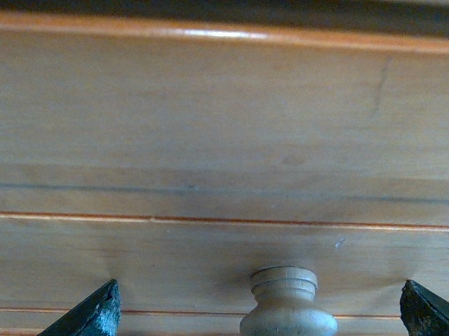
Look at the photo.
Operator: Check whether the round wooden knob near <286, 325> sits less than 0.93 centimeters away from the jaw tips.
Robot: No
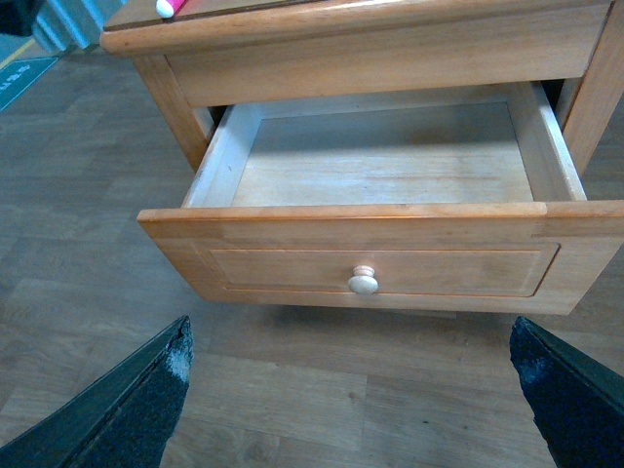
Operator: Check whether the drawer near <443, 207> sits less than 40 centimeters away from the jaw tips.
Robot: Yes
